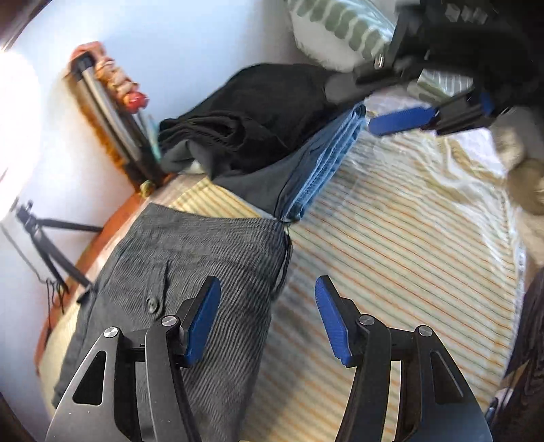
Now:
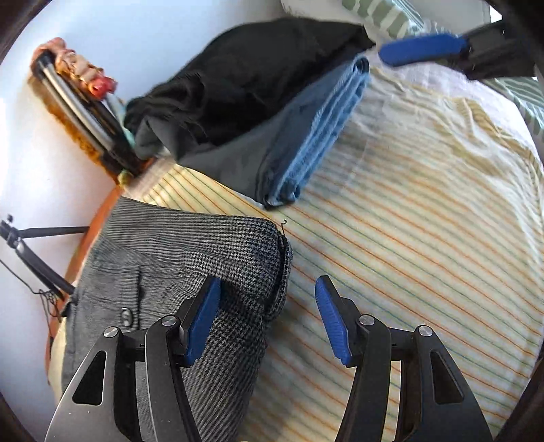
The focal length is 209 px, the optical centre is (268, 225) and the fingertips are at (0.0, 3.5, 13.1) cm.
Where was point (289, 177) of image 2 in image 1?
[297, 201]
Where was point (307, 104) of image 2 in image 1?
[315, 148]
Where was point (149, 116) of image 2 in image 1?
[189, 139]
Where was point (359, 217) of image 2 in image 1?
[348, 234]
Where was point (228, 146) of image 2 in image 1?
[256, 173]
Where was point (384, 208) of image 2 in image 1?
[368, 228]
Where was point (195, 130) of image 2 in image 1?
[231, 159]
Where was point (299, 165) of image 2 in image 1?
[304, 192]
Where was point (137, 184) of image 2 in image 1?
[159, 194]
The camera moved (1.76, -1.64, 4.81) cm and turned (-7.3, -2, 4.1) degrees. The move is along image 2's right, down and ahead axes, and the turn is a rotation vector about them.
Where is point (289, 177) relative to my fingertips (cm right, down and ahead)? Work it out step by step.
Same point in image 1: (297, 201)
Lens distortion: small
With the camera's turn undone = (297, 201) rotated by (7.3, 2, -4.1) degrees = (302, 171)
Parallax in x = 302 − 289 = 13 px
Pixels from centre = 302 − 268 = 34 px
Depth = (focal length × move right − pixels from centre × move ahead) ÷ parallax = (209 × 1.76 − 34 × 4.81) ÷ 13 = (367.84 − 163.54) ÷ 13 = 204.3 ÷ 13 = 15.7 cm
Right of the camera = (x − centre x) × depth ÷ focal length = (289 − 268) × 15.7 ÷ 209 = 1.6 cm
Down from the camera = (y − centre y) × depth ÷ focal length = (177 − 225) × 15.7 ÷ 209 = -3.6 cm
Offset = (right, down, depth) − fingertips = (1.6, -3.6, 15.7) − (0.0, 3.5, 13.1) = (1.6, -7.1, 2.6) cm
Between the fingers? no
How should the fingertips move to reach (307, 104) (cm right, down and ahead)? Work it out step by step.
Same point in image 1: (315, 148)
Lens distortion: too large to triangulate
Depth by eye ≈ 12.7 cm
Right of the camera ≈ 2.7 cm
Down from the camera ≈ -8.5 cm
Offset = (right, down, depth) − fingertips = (2.7, -8.5, 12.7) − (0.0, 3.5, 13.1) = (2.7, -12.0, -0.4) cm
Between the fingers? no
